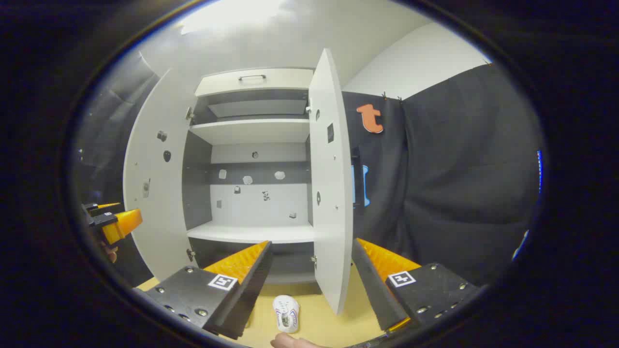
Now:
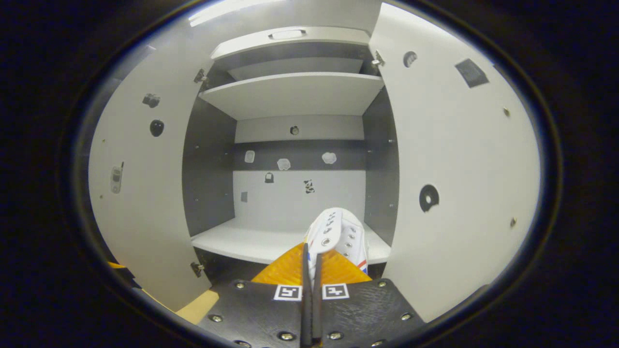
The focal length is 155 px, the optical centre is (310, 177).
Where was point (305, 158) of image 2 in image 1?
[263, 175]
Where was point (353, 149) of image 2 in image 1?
[297, 168]
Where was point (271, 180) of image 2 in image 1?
[238, 191]
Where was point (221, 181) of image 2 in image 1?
[202, 192]
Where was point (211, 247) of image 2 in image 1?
[205, 236]
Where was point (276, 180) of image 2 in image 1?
[242, 191]
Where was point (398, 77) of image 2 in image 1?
[314, 126]
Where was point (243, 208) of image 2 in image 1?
[218, 212]
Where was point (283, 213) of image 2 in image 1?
[247, 216]
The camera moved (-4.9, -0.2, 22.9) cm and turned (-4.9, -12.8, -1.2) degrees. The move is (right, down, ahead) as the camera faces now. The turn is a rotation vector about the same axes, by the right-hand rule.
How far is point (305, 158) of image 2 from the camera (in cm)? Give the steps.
Same point in image 1: (263, 175)
Lens distortion: small
Corrected for the turn = (263, 175) rotated by (4.9, 12.8, 1.2) degrees = (299, 161)
Shift in x = 299 - 305 = -6 px, too small to triangulate
Estimated depth ~ 57.3 cm
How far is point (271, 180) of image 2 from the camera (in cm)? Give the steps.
Same point in image 1: (238, 191)
Lens distortion: small
Corrected for the turn = (238, 191) rotated by (4.9, 12.8, 1.2) degrees = (277, 176)
Shift in x = 277 - 271 = 6 px, too small to triangulate
Estimated depth ~ 57.9 cm
